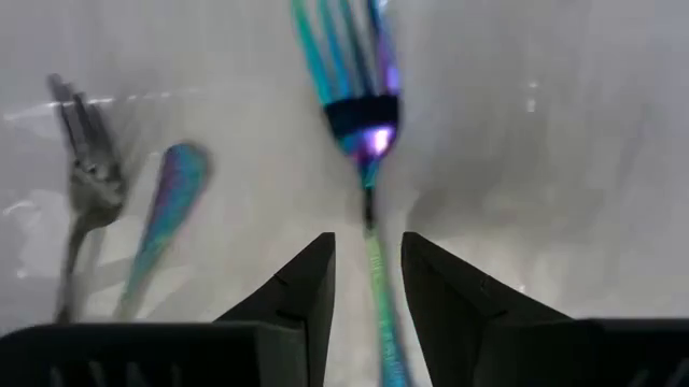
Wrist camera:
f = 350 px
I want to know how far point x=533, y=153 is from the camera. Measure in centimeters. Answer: Looks like 10.8 cm.
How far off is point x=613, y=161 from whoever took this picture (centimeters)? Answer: The depth is 10.4 cm.
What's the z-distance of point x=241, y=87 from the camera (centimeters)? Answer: I'd estimate 12.1 cm.
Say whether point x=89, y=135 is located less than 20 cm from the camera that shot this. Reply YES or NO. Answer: YES
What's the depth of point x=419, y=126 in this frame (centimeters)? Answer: About 11.3 cm.
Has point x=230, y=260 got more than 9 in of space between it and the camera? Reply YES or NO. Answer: NO
